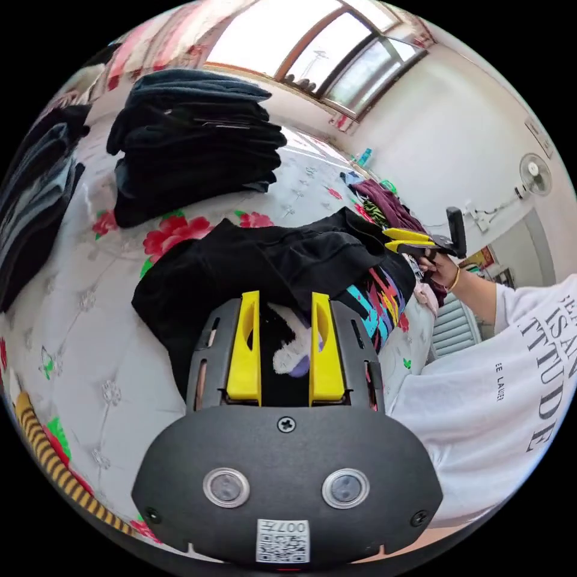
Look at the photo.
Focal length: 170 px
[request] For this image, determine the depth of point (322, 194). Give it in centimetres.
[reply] 52.4 cm
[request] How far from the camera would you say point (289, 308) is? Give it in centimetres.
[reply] 21.3 cm
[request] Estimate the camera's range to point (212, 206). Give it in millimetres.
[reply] 285 mm
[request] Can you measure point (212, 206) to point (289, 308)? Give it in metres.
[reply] 0.253 m
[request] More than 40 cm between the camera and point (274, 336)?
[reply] no
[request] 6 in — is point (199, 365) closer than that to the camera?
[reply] yes
